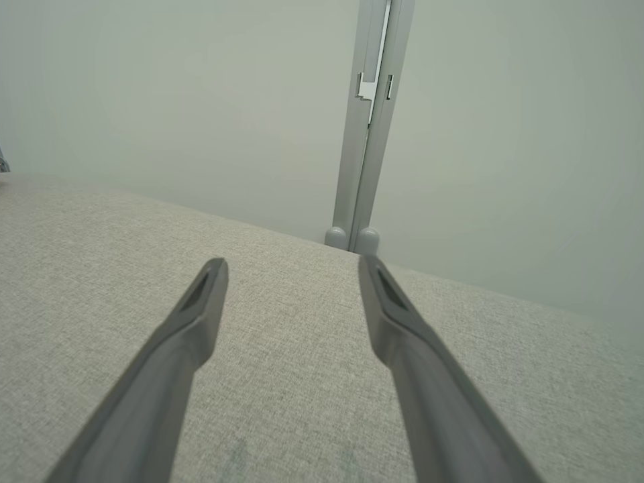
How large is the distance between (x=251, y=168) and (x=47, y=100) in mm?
514

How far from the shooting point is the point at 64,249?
0.248 meters

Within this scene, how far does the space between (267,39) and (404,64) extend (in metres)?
0.209

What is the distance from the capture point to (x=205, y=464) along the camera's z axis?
13.0 centimetres

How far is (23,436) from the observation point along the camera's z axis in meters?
0.126

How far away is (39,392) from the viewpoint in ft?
0.472

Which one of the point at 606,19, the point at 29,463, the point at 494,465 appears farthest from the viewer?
the point at 606,19

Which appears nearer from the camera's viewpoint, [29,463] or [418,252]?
[29,463]

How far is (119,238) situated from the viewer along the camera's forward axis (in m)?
0.273

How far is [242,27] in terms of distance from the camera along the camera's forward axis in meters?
0.502

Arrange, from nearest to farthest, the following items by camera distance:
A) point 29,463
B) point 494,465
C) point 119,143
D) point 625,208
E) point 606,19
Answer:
point 494,465 < point 29,463 < point 606,19 < point 625,208 < point 119,143

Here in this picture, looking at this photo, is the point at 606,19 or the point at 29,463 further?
the point at 606,19

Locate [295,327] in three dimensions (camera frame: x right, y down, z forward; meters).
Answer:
(-0.017, 0.054, 0.206)

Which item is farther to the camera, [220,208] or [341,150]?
[220,208]

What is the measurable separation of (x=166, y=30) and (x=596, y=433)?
0.703 m

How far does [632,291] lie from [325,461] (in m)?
0.612

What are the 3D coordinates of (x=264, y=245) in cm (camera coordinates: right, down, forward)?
(-5.2, 0.3, 29.7)

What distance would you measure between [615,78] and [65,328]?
0.620 metres

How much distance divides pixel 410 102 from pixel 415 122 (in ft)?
0.100

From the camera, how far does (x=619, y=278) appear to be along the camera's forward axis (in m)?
0.536

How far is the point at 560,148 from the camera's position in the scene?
1.572ft

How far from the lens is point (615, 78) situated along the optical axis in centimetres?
42.8

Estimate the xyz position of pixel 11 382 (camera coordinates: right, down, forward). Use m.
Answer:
(-0.156, 0.072, 0.146)
